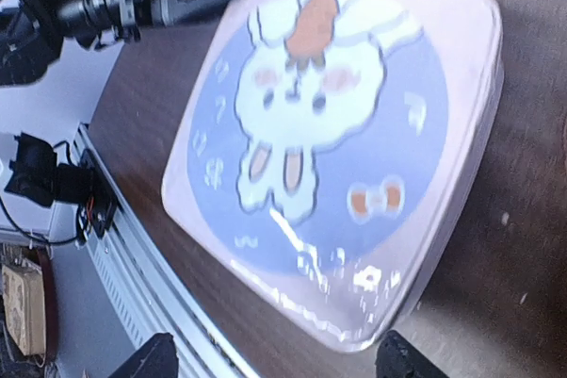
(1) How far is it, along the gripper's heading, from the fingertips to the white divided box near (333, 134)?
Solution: 2.9 inches
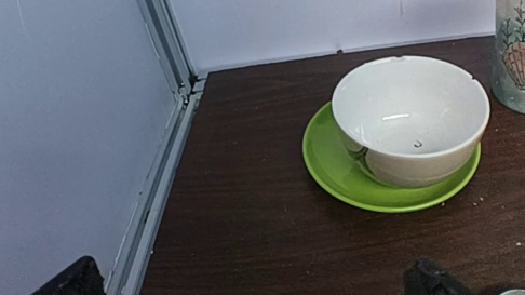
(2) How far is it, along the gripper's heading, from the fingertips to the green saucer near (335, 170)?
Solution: 6.7 inches
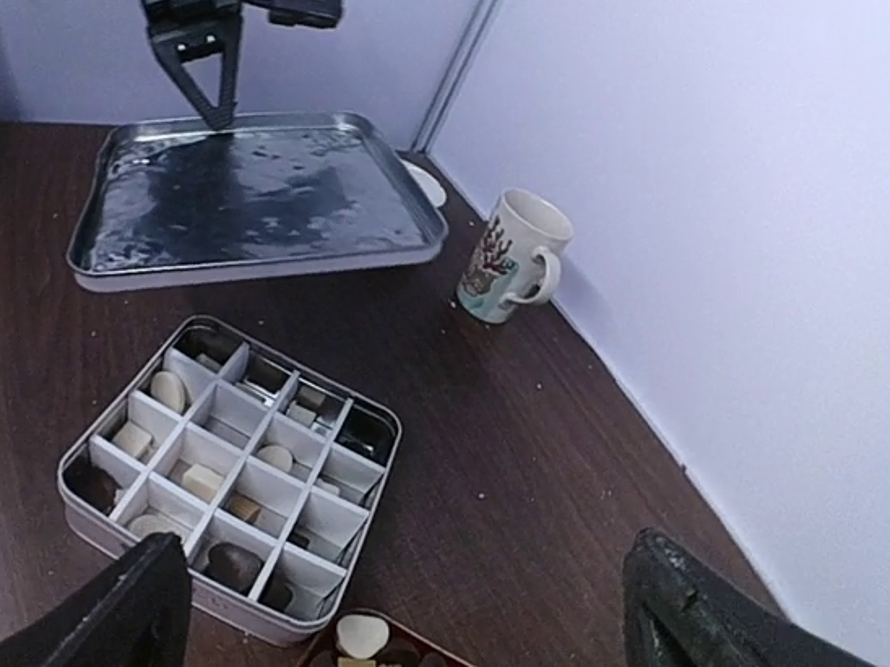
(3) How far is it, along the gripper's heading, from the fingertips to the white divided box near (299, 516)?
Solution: 6.9 inches
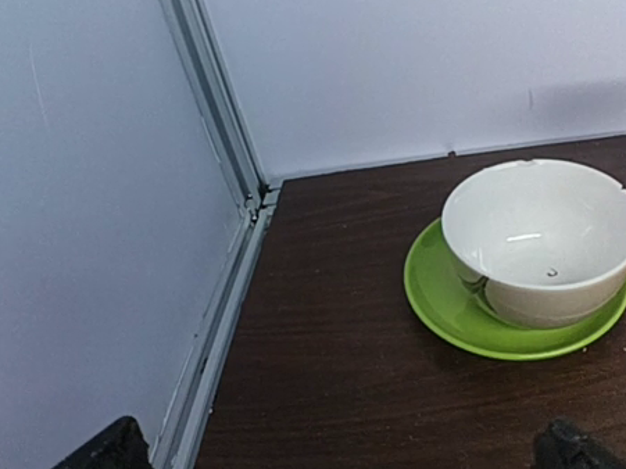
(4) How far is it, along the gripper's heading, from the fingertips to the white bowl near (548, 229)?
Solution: 7.7 inches
